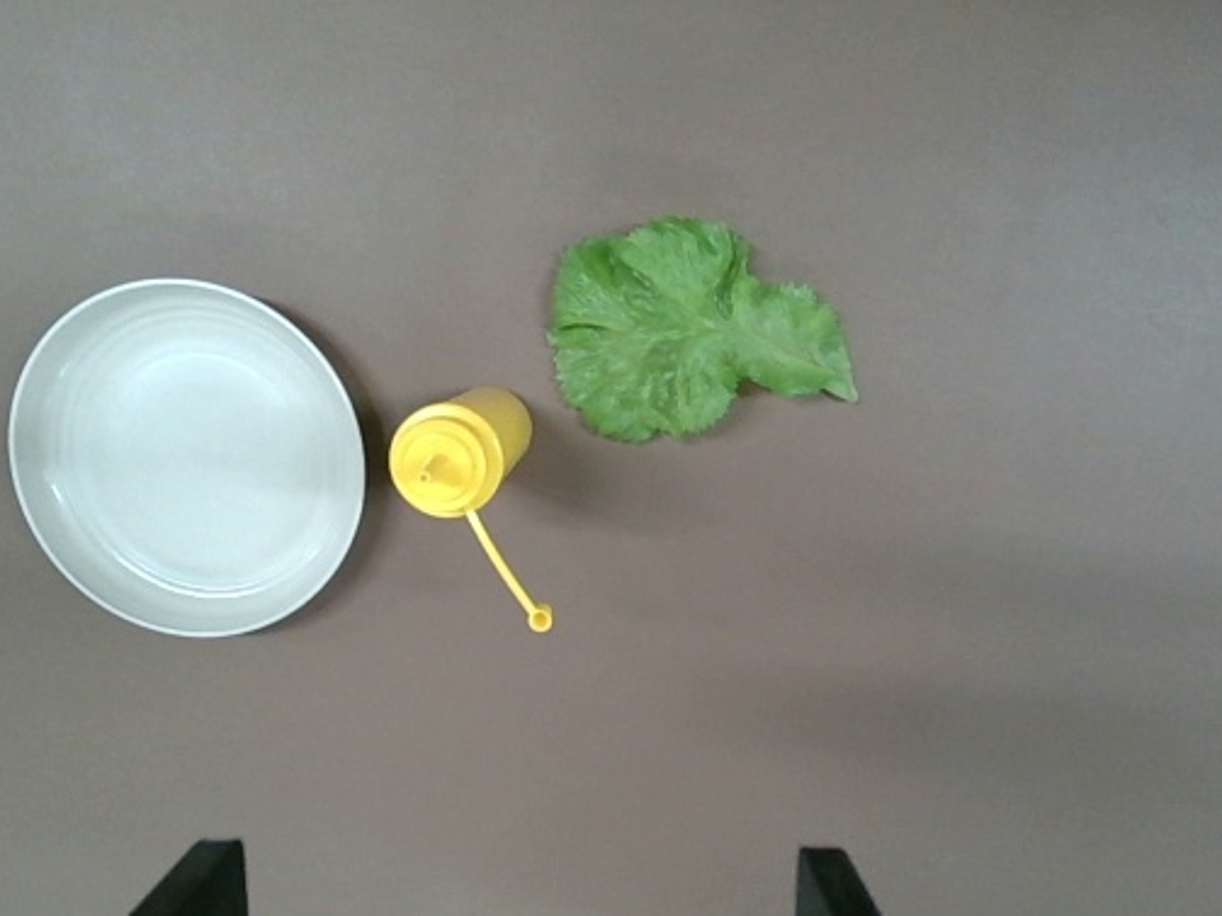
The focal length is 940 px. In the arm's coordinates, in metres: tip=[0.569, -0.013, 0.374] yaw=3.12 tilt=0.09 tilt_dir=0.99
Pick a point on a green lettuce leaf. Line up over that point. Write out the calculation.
Green lettuce leaf: at (688, 331)
Going straight down, the gripper lands at: (596, 505)
Gap right in the picture: about 0.050 m
Gap up in the picture: about 0.096 m
Picture right, in the arm's axes = (cos(yaw), sin(yaw)) = (cos(3.12), sin(3.12)) = (-1.000, 0.022)
Picture up, in the arm's axes = (-sin(yaw), cos(yaw)) = (-0.022, -1.000)
Move = gap right * picture right + gap up * picture up = 0.050 * (-1.000, 0.022) + 0.096 * (-0.022, -1.000) = (-0.052, -0.095) m
New position = tip + move = (0.569, -0.013) + (-0.052, -0.095) = (0.517, -0.108) m
Length of the move = sqrt((-0.052)^2 + (-0.095)^2) = 0.108 m
Lined up to begin with (within 0.02 m)? 0.108 >= 0.02, so no
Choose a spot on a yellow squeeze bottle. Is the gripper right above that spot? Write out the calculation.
Yellow squeeze bottle: at (460, 455)
Going straight down, the gripper lands at: (596, 505)
Gap right in the picture: about -0.050 m
Gap up in the picture: about 0.047 m
Picture right, in the arm's axes = (cos(yaw), sin(yaw)) = (cos(3.12), sin(3.12)) = (-1.000, 0.022)
Picture up, in the arm's axes = (-sin(yaw), cos(yaw)) = (-0.022, -1.000)
Move = gap right * picture right + gap up * picture up = -0.050 * (-1.000, 0.022) + 0.047 * (-0.022, -1.000) = (0.049, -0.048) m
New position = tip + move = (0.569, -0.013) + (0.049, -0.048) = (0.618, -0.061) m
Length of the move = sqrt(0.049^2 + (-0.048)^2) = 0.069 m
Lined up (within 0.02 m)? 0.069 >= 0.02, so no
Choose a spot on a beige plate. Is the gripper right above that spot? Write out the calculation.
Beige plate: at (185, 455)
Going straight down, the gripper lands at: (596, 505)
Gap right in the picture: about -0.233 m
Gap up in the picture: about 0.031 m
Picture right, in the arm's axes = (cos(yaw), sin(yaw)) = (cos(3.12), sin(3.12)) = (-1.000, 0.022)
Picture up, in the arm's axes = (-sin(yaw), cos(yaw)) = (-0.022, -1.000)
Move = gap right * picture right + gap up * picture up = -0.233 * (-1.000, 0.022) + 0.031 * (-0.022, -1.000) = (0.232, -0.036) m
New position = tip + move = (0.569, -0.013) + (0.232, -0.036) = (0.801, -0.049) m
Length of the move = sqrt(0.232^2 + (-0.036)^2) = 0.235 m
Lined up (within 0.02 m)? 0.235 >= 0.02, so no
